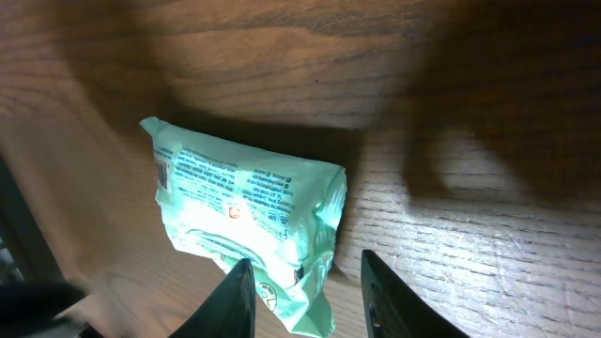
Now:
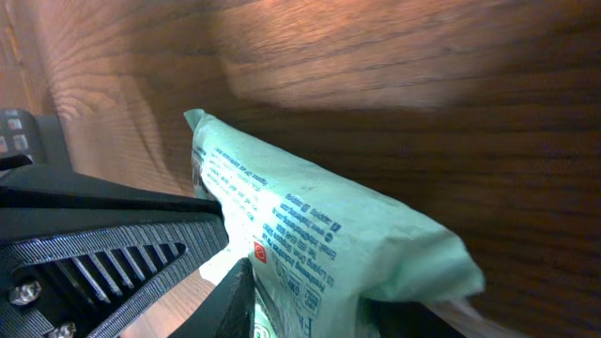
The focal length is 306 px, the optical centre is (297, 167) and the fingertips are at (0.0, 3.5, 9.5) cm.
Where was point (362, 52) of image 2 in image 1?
[269, 78]
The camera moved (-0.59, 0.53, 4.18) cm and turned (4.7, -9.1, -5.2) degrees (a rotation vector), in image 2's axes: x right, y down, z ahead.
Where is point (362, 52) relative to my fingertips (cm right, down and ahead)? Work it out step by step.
Same point in image 1: (269, 78)
Lens distortion: small
Without the rotation = (269, 78) rotated by (-4.7, 9.1, 5.2) degrees = (325, 105)
Disparity in y = 105 - 52 = 53 px
Pixels from centre = 105 - 167 = -62 px
Depth = (focal length · move down - pixels from centre · move ahead) / disparity = (306 · 0.53 - (-62) · 4.18) / 53 = (162.18 - (-259.16)) / 53 = 421.34 / 53 = 7.9 cm
Right of the camera = (x - centre x) · depth / focal length = (362 - 297) · 7.9 / 306 = 1.7 cm
Down from the camera = (y - centre y) · depth / focal length = (52 - 167) · 7.9 / 306 = -3.0 cm
From the fingertips = (right, down, depth) - fingertips = (1.7, -3.0, 7.9) - (0.0, 3.5, 9.5) = (1.7, -6.5, -1.6) cm
Between the fingers? no
